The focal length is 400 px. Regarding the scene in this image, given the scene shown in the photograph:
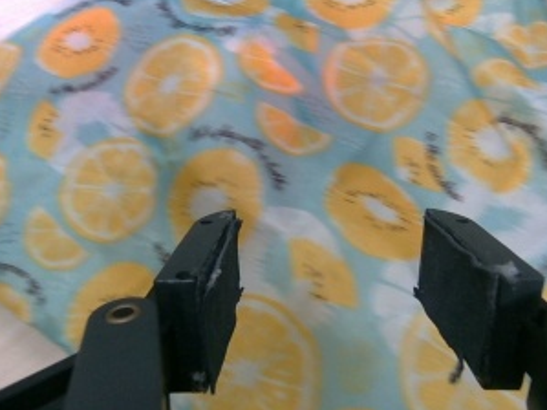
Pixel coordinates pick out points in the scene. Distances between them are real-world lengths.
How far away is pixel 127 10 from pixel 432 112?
0.18 m

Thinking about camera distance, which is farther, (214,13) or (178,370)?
(214,13)

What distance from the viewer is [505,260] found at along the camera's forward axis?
0.242 feet

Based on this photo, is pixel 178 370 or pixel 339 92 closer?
pixel 178 370

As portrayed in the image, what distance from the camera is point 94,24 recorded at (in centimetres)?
22.8

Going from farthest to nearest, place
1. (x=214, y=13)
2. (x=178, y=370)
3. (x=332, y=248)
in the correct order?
1. (x=214, y=13)
2. (x=332, y=248)
3. (x=178, y=370)

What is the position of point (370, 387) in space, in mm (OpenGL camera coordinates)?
(44, -82, -174)

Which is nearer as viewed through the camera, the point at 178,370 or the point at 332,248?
the point at 178,370

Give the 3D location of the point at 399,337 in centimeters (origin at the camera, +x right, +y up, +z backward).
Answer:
(5.9, -6.1, -17.9)

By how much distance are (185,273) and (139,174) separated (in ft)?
0.47

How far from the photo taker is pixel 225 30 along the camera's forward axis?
225mm

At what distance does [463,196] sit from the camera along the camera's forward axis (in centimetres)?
20.5

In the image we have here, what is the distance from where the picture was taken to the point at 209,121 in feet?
0.67

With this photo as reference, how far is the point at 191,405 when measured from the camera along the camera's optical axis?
17.6 cm

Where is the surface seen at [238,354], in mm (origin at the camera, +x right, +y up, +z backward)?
(-15, -68, -181)

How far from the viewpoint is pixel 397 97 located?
21.8 centimetres

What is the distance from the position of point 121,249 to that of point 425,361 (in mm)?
151

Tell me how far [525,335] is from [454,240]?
0.078 feet

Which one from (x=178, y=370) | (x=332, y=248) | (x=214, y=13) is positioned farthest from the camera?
(x=214, y=13)

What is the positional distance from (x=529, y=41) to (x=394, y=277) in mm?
181

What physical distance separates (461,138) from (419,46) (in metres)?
0.06

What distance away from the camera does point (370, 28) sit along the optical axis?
9.07 inches

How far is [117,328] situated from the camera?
0.06 meters
